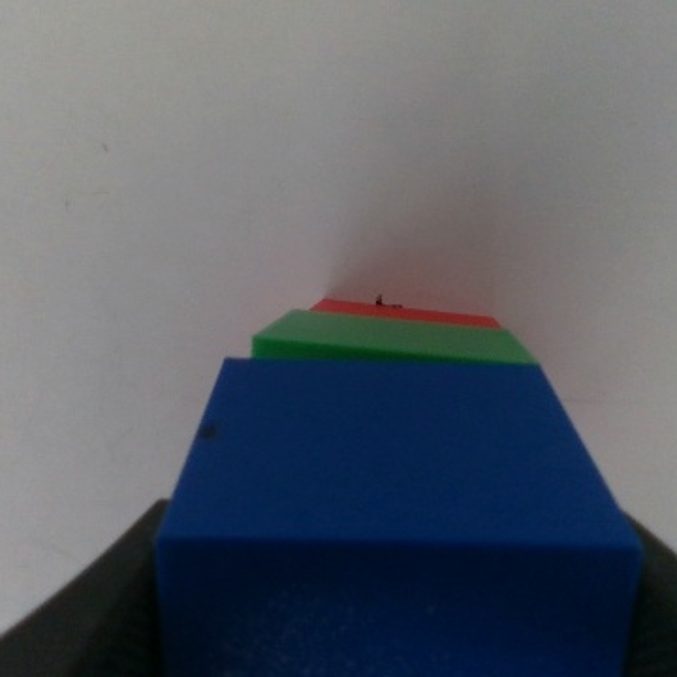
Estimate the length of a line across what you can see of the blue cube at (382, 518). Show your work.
Physical span ≈ 5.6 cm
Endpoints: (166, 518), (623, 518)
Apparent span = 623 − 166 = 457 px
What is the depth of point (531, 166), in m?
0.236
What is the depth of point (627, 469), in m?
0.248
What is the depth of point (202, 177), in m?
0.243
